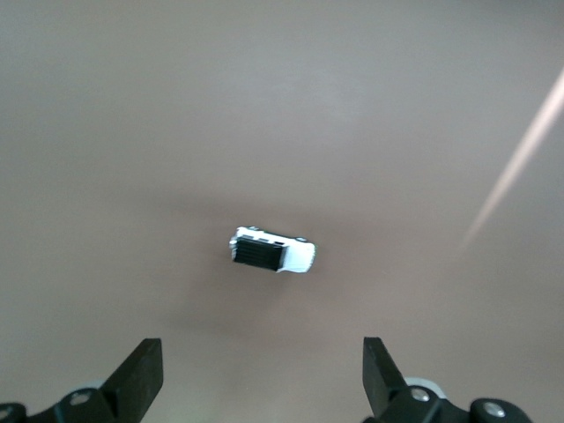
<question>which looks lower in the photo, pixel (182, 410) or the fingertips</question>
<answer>Pixel (182, 410)</answer>
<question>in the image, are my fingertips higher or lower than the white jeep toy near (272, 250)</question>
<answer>Lower</answer>
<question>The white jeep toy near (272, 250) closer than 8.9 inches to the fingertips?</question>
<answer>Nope</answer>
